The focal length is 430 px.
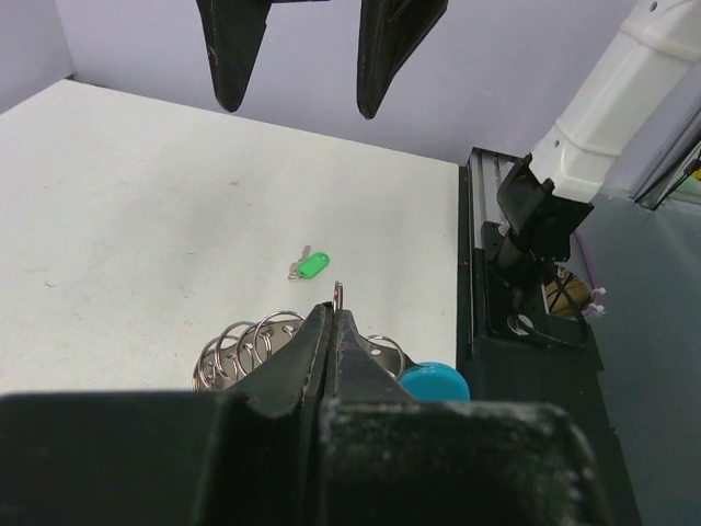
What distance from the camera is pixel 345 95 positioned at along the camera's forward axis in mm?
726

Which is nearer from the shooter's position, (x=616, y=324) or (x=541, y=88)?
(x=616, y=324)

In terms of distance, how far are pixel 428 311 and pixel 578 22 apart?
18.58 inches

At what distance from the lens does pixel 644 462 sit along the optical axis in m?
0.39

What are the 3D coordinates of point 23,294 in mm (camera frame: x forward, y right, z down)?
(429, -327, 26)

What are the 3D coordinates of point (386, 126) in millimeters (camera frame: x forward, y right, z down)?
(753, 66, -247)

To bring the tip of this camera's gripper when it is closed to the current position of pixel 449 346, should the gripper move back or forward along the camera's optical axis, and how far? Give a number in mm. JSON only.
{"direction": "forward", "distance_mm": 306}

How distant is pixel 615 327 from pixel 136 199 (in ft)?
2.01

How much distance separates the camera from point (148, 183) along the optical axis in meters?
0.58

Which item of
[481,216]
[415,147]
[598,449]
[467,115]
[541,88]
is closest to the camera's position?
[598,449]

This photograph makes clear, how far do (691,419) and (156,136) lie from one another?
0.77 metres

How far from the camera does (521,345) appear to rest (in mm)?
465

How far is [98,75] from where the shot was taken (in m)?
0.78

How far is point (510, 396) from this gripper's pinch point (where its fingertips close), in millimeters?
336

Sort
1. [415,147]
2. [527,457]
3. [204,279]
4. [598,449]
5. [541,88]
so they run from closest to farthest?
[527,457] < [598,449] < [204,279] < [541,88] < [415,147]

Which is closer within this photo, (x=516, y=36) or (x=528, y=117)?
(x=516, y=36)

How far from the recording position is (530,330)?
468mm

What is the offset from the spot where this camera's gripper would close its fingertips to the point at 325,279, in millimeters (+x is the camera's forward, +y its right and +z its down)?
(347, -21, -3)

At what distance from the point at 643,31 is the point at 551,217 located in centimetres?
16.7

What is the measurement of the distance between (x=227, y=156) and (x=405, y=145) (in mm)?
315

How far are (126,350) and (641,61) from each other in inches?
19.84

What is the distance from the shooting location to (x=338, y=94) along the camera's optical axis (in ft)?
2.38

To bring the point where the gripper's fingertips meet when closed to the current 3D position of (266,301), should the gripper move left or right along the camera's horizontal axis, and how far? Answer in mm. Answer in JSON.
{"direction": "left", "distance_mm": 82}

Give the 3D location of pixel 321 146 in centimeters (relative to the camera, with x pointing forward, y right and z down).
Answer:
(69.9, -4.3, -19.7)

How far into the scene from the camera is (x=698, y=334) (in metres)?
0.52

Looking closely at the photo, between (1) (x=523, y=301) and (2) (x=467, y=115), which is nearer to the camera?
(1) (x=523, y=301)

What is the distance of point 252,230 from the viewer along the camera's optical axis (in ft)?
1.76
